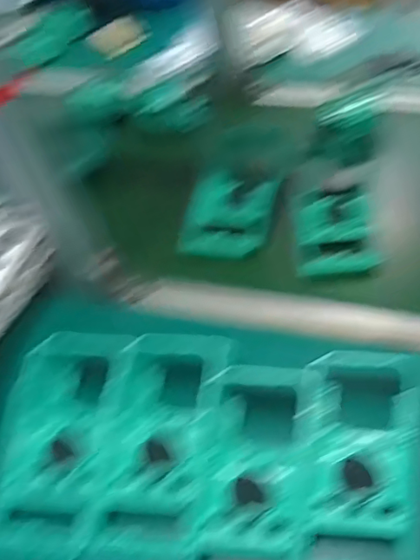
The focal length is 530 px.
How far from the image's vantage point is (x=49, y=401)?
494mm

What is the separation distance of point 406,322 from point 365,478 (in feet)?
0.613

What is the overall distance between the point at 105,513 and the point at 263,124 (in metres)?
0.549

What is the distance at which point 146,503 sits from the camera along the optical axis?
0.396m

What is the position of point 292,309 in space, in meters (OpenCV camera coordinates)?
(0.086, 0.031, 0.541)

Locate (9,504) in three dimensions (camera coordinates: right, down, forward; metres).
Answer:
(-0.156, 0.177, 0.422)

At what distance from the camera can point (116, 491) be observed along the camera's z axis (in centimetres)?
40.8

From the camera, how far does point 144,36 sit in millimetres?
1084

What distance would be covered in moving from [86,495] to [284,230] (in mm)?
369

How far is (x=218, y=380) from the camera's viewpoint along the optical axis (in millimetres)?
422

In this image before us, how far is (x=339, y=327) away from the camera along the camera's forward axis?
20.53 inches

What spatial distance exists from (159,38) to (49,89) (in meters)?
0.214

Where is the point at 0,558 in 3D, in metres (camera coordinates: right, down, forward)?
(-0.161, 0.216, 0.409)

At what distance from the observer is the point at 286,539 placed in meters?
0.351

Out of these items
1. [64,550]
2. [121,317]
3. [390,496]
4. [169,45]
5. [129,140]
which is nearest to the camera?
[390,496]

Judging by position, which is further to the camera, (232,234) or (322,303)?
(232,234)

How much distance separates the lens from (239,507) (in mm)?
376

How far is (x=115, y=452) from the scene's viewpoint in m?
0.439

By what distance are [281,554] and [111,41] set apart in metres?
0.971

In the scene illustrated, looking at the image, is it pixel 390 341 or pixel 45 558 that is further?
pixel 390 341

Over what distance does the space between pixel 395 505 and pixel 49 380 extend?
1.052 ft

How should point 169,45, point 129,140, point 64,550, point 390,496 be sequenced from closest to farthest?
point 390,496
point 64,550
point 129,140
point 169,45

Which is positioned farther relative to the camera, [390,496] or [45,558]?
[45,558]
